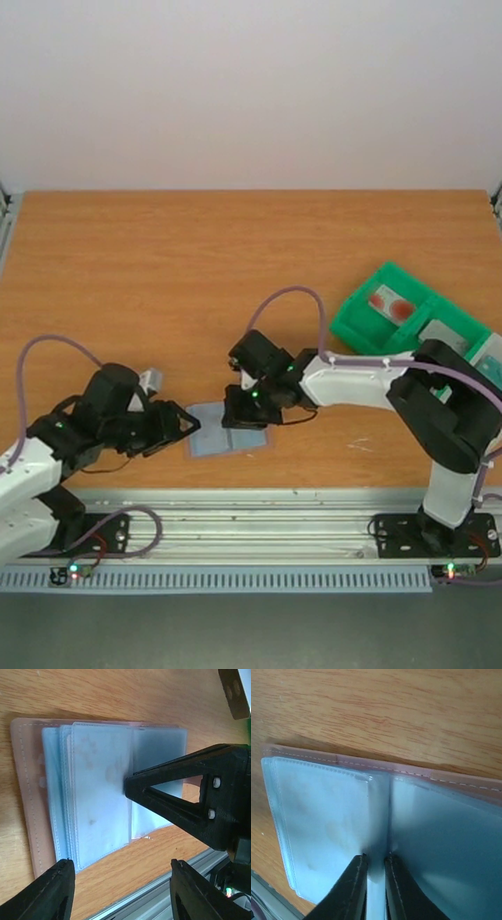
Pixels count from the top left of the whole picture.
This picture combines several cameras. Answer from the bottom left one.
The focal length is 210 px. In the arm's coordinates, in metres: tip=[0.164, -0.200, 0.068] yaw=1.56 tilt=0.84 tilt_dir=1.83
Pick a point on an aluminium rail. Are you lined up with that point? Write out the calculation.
Aluminium rail: at (165, 905)
Spot straight below the gripper: (61, 836)
Offset right in the image ≈ 0.146 m
Offset up in the image ≈ -0.150 m
Image right, in the arm's axes = (cos(yaw), sin(yaw)) = (cos(1.56), sin(1.56)) = (0.011, 1.000)
Image up, in the arm's axes = (-sin(yaw), cos(yaw)) = (-1.000, 0.011)
Move = offset right × image right + offset up × image up = 0.146 × (0.011, 1.000) + (-0.150) × (-1.000, 0.011) = (0.152, 0.144) m
Goal = tip + move = (0.164, -0.200) + (0.152, 0.144) = (0.316, -0.056) m
Distance to move = √(0.152² + 0.144²) = 0.209 m
Lined up (within 0.02 m)? 0.209 ≥ 0.02, so no
